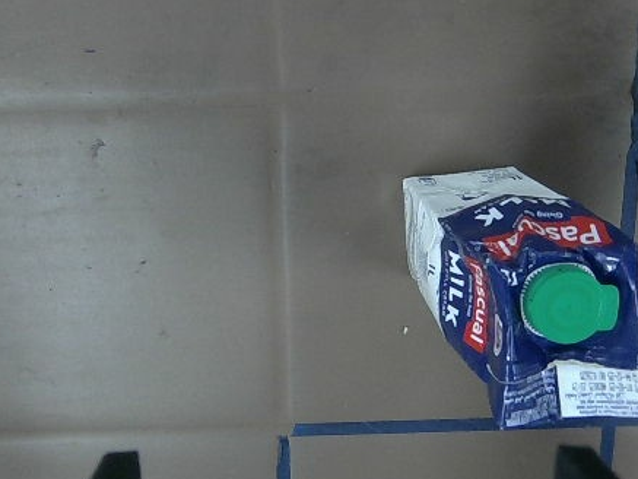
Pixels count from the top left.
- the spot at (25, 63) distance from lens: 420 mm.
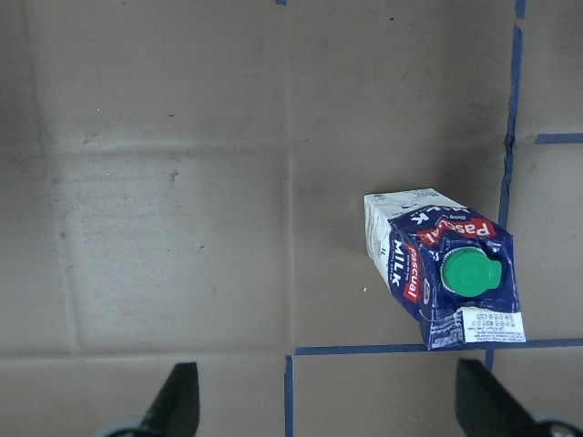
- the spot at (235, 133) distance from lens: 435 mm.
